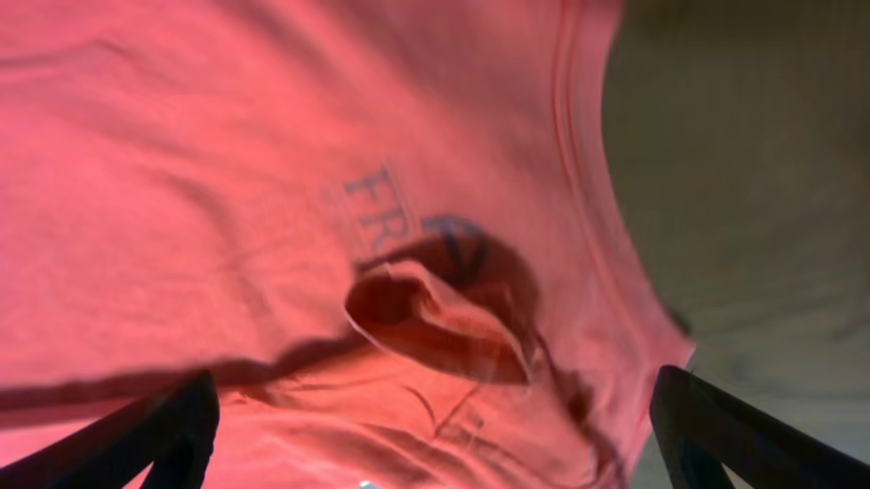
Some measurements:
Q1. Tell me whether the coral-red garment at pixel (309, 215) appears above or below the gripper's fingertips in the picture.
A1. above

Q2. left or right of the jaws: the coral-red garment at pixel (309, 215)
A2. left

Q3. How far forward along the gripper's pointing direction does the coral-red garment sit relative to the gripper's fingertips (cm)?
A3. 13.7

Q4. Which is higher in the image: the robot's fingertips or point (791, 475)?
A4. the robot's fingertips

